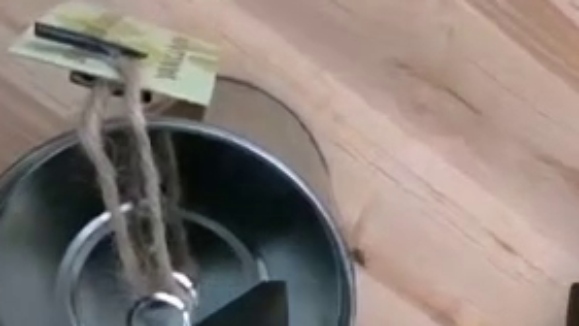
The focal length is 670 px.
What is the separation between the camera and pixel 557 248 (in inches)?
8.84

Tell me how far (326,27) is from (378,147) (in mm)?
41

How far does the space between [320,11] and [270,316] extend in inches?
5.32

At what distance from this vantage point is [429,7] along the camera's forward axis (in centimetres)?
20.8

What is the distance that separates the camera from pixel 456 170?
0.718ft

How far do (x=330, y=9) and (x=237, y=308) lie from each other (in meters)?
0.134

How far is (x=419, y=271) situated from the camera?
22.6 cm

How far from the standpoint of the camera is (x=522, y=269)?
226 millimetres

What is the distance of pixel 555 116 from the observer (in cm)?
21.6

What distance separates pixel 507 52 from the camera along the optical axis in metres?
0.211

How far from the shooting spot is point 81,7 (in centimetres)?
20.5

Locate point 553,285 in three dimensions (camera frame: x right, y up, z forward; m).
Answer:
(0.094, -0.044, 0.227)

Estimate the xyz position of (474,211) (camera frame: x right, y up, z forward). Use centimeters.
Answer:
(6.4, -1.7, 22.2)

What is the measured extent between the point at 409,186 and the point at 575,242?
64mm

